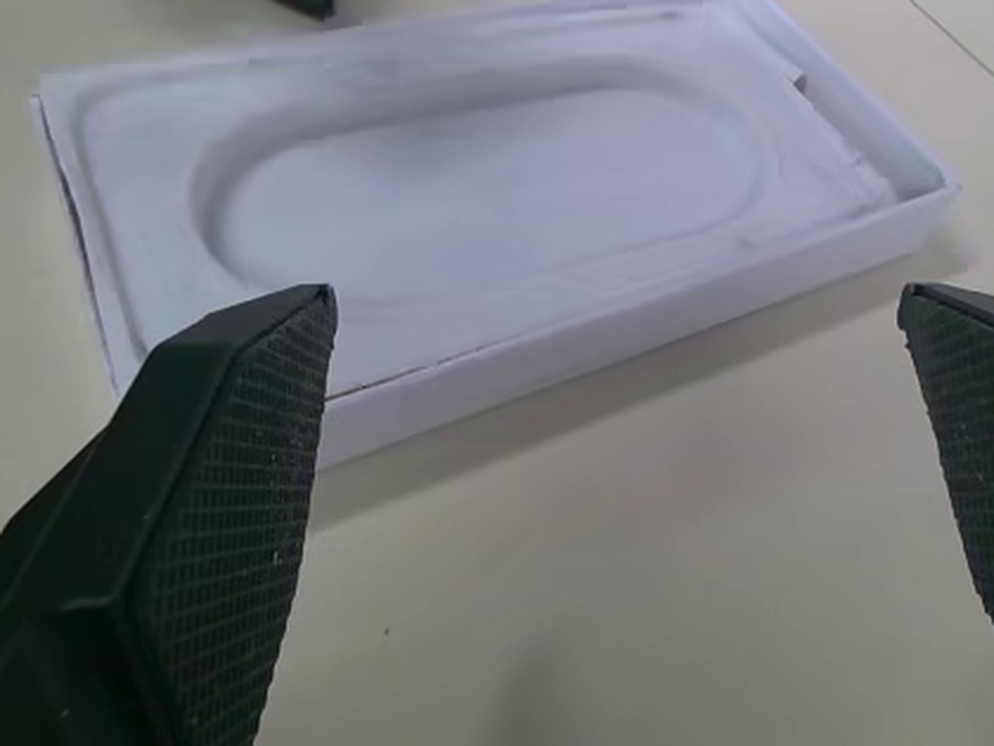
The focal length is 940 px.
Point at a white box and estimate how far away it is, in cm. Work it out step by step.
Pixel: (533, 193)
Opposite edges: (90, 285), (925, 153)
Apparent span = sqrt((925 - 90)^2 + (285 - 153)^2) = 845 px
Actual span: about 18.8 cm
Distance from the camera = focal length * actual span / apparent span = 940 * 18.8 / 845 = 20.9 cm
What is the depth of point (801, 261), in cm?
20.4
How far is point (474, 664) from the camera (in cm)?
14.3
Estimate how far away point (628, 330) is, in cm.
18.5
